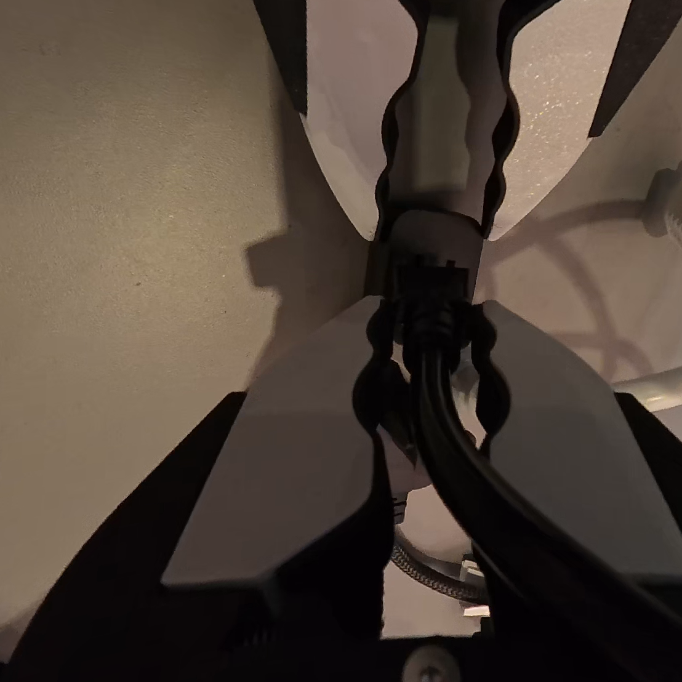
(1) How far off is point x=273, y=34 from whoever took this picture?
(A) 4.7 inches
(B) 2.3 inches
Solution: A
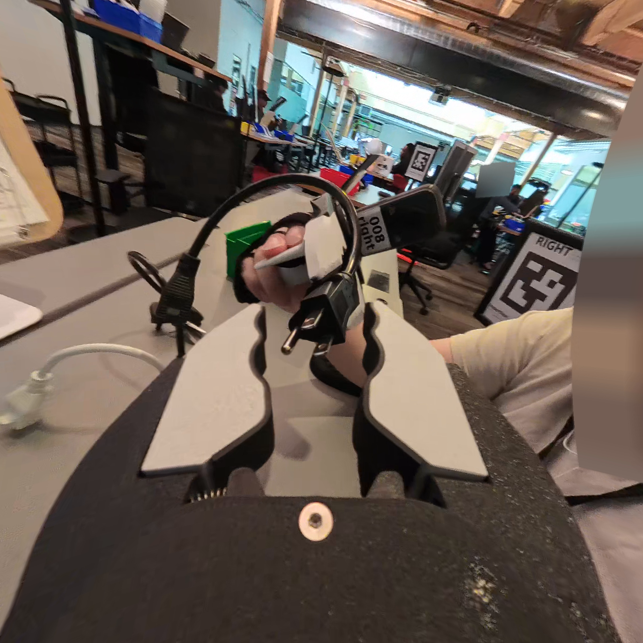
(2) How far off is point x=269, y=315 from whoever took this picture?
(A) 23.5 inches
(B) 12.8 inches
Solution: A
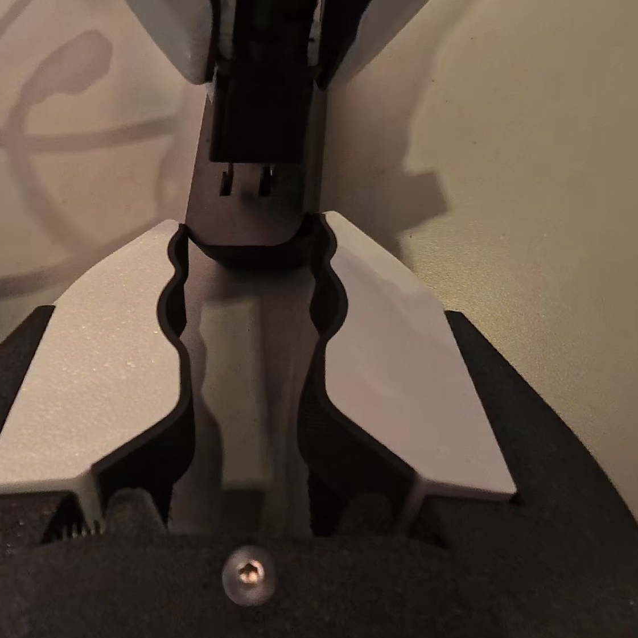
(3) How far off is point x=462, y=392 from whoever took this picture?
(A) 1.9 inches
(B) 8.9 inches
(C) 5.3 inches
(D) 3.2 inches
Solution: D
